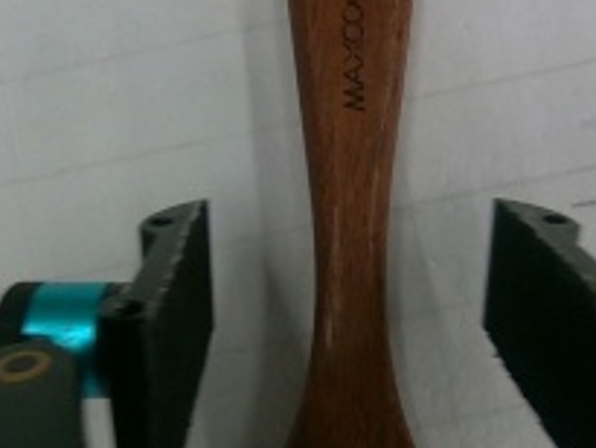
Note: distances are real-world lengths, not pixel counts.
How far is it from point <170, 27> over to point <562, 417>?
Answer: about 3.5 inches
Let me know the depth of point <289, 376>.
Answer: about 4.3 inches
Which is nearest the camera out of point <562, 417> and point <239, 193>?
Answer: point <562, 417>
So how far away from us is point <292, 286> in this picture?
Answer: about 4.3 inches
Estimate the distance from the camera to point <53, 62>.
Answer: about 4.5 inches
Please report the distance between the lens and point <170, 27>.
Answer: about 4.5 inches
